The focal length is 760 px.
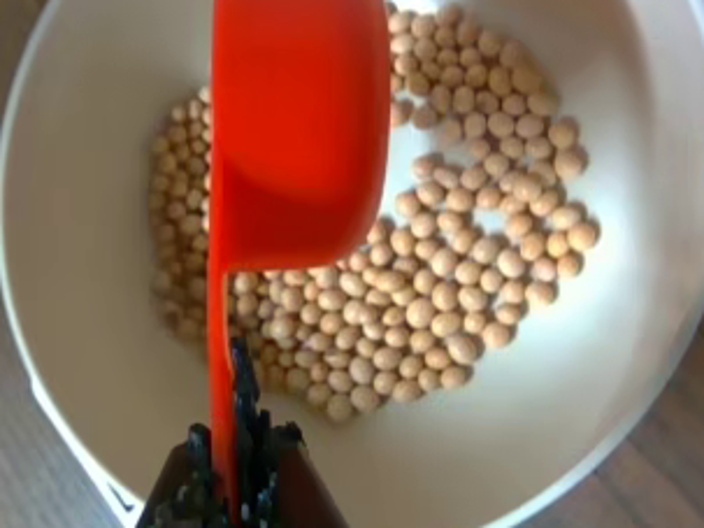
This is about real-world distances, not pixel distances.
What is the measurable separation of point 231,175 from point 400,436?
11.1 cm

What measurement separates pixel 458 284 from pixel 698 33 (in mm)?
91

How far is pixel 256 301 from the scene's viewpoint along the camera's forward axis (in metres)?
0.223

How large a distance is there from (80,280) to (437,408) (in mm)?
102

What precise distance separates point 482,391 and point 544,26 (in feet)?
0.300

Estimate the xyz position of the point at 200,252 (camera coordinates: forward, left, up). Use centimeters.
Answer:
(22.4, 4.6, 0.3)

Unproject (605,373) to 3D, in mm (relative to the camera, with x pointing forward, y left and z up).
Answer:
(156, -47, -21)

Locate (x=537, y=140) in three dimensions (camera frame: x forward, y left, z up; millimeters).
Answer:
(201, -46, 31)

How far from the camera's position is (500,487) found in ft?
0.501

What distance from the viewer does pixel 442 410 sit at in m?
0.201

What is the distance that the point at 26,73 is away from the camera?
186 millimetres

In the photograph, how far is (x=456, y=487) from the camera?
16.4 centimetres

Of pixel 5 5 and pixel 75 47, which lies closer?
pixel 75 47

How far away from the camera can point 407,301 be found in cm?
21.0

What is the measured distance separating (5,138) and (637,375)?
157 millimetres

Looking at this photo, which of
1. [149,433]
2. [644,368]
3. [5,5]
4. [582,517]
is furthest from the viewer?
[5,5]

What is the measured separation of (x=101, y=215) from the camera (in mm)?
211

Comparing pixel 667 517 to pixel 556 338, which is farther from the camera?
pixel 667 517

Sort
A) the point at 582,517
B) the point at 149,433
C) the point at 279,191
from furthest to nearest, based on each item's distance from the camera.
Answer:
the point at 582,517, the point at 149,433, the point at 279,191

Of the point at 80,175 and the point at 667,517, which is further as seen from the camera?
the point at 667,517

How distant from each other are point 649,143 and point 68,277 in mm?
144

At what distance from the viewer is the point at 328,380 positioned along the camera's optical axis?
0.703ft

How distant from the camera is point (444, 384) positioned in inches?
8.11
